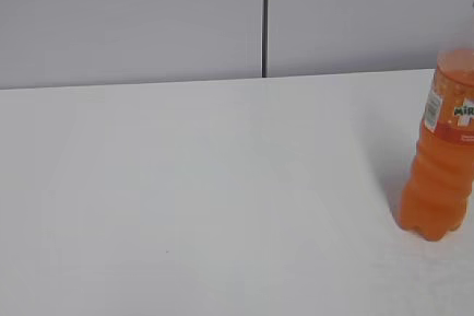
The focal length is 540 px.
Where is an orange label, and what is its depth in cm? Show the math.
Position in the image: (461, 112)
Edges: (461, 143), (471, 85)
Span in the image = √((471 − 461)² + (143 − 85)²) = 59 px
Physical span ≈ 4.9 cm
Distance = focal length × physical span / span in the image = 540 × 4.9 / 59 = 44.8 cm
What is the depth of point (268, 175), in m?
0.580
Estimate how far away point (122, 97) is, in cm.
70.1
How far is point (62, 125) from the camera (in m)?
0.655
